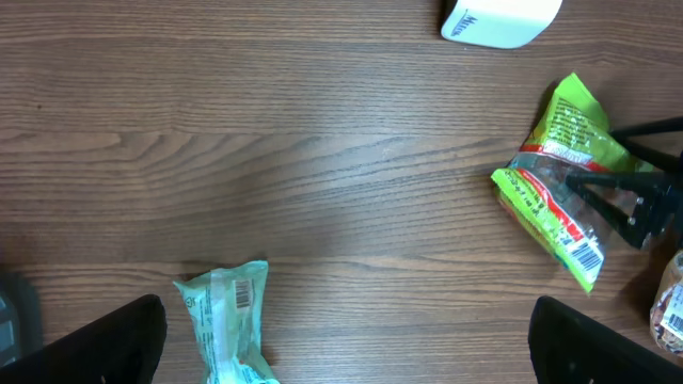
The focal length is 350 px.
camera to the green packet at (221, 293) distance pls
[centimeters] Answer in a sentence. The z-distance from the camera to the green packet at (221, 293) is 30.8 cm.
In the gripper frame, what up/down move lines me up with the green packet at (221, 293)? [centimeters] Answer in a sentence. For the arm to point straight at the green packet at (221, 293), its up/down shift in the end effector's frame is 14.4 cm down.
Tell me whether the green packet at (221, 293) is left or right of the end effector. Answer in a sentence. In the photo, the green packet at (221, 293) is found to the left of the gripper.
